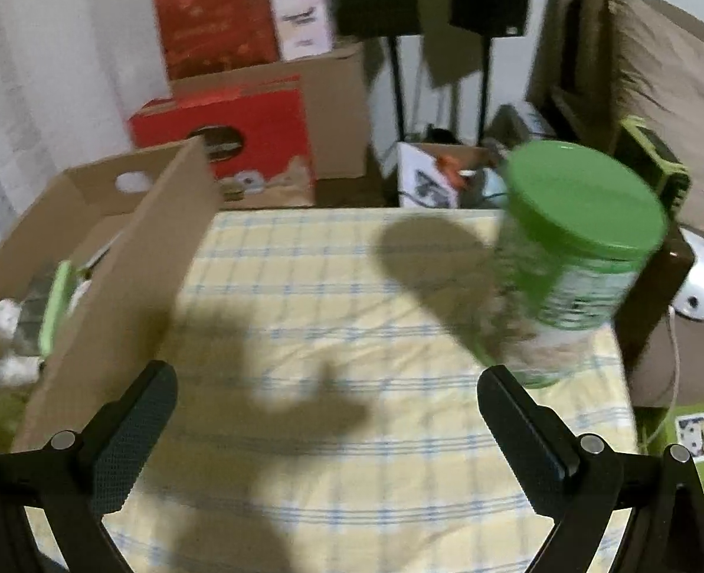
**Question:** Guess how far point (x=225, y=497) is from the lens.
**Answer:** 19.7 centimeters.

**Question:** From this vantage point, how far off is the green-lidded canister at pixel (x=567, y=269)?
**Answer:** 15.4 centimeters.

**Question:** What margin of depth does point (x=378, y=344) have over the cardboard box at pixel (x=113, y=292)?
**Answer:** 5.7 centimeters.

